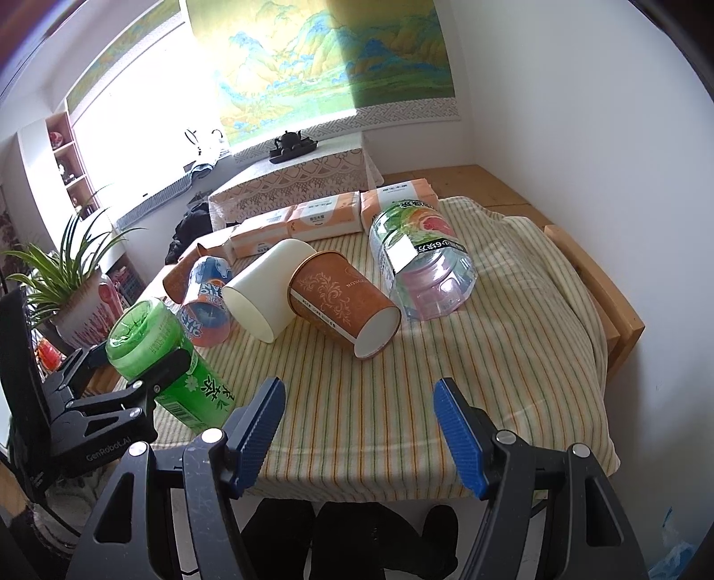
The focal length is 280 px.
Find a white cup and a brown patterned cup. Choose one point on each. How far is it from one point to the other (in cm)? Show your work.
White cup: at (256, 296), depth ≈ 23.6 cm
Brown patterned cup: at (328, 292), depth ≈ 22.2 cm
Gap across the image ≈ 6.7 cm
Depth gap = 23.6 − 22.2 = 1.4 cm
Straight-line distance = √(gap across the image² + depth gap²) = √(6.7² + 1.4²) = 6.8 cm
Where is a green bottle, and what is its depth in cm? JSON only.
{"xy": [147, 331], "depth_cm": 14.5}
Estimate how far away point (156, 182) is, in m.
2.053
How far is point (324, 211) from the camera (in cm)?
39.3
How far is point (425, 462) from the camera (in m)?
0.162
